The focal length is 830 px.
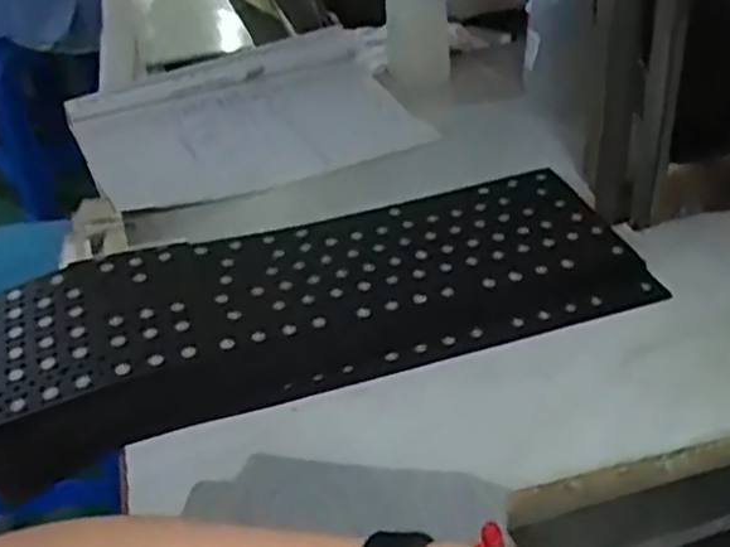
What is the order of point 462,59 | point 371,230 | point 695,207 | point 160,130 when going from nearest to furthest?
point 371,230 < point 695,207 < point 160,130 < point 462,59

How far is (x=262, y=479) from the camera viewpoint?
428mm

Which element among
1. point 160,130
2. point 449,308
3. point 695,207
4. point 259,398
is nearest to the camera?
point 259,398

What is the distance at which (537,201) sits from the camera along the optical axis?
0.615 m

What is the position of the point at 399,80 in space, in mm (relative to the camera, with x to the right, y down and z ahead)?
(38, -216, 921)

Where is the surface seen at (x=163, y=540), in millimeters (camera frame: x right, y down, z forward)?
(-74, 98, 302)

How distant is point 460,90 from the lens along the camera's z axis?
88.1cm

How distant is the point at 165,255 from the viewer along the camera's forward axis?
1.858 feet

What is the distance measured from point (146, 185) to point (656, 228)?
1.579ft

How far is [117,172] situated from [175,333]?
35.3cm

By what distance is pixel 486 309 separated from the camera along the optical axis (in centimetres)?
53.0

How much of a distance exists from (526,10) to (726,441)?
0.516m

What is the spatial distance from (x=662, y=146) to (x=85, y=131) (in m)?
0.509

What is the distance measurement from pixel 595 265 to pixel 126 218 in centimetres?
35.0

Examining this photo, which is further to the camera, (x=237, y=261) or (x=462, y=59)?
(x=462, y=59)

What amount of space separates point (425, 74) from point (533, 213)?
0.355 meters

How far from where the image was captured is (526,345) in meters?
0.511

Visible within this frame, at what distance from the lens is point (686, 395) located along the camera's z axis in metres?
0.475

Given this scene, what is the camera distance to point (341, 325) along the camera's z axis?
0.510 m

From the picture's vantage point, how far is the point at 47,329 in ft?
1.655

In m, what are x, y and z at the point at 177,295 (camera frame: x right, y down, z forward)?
(-0.120, 0.014, 0.525)

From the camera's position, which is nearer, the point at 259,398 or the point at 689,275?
the point at 259,398

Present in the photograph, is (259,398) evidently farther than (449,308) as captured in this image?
No
